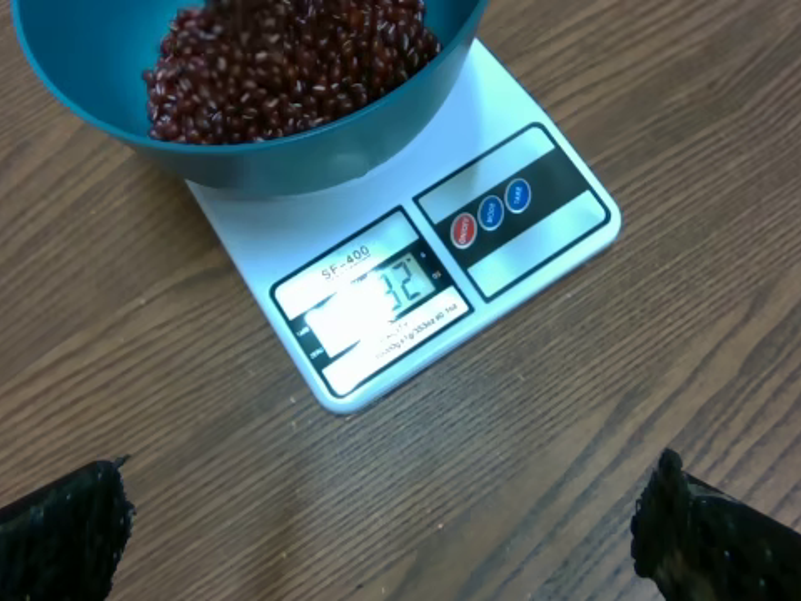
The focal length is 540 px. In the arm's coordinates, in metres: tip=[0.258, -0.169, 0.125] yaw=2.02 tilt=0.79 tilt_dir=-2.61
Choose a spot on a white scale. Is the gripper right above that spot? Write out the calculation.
White scale: at (244, 226)
Spot straight below the gripper: (416, 492)
Error right in the image ≈ -0.075 m
Error up in the image ≈ 0.109 m
Image right, in the arm's axes = (cos(yaw), sin(yaw)) = (cos(2.02), sin(2.02)) = (-0.434, 0.901)
Image up, in the arm's axes = (-sin(yaw), cos(yaw)) = (-0.901, -0.434)
Move = error right * image right + error up * image up = -0.075 * (-0.434, 0.901) + 0.109 * (-0.901, -0.434) = (-0.066, -0.115) m
New position = tip + move = (0.258, -0.169) + (-0.066, -0.115) = (0.192, -0.284) m
Length of the move = sqrt((-0.066)^2 + (-0.115)^2) = 0.133 m
Lined up (within 0.02 m)? 0.133 >= 0.02, so no
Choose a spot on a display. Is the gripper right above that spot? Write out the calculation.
Display: at (389, 301)
Spot straight below the gripper: (416, 492)
Error right in the image ≈ -0.010 m
Error up in the image ≈ 0.075 m
Image right, in the arm's axes = (cos(yaw), sin(yaw)) = (cos(2.02), sin(2.02)) = (-0.434, 0.901)
Image up, in the arm's axes = (-sin(yaw), cos(yaw)) = (-0.901, -0.434)
Move = error right * image right + error up * image up = -0.010 * (-0.434, 0.901) + 0.075 * (-0.901, -0.434) = (-0.063, -0.042) m
New position = tip + move = (0.258, -0.169) + (-0.063, -0.042) = (0.195, -0.211) m
Length of the move = sqrt((-0.063)^2 + (-0.042)^2) = 0.076 m
Lined up (within 0.02 m)? 0.076 >= 0.02, so no
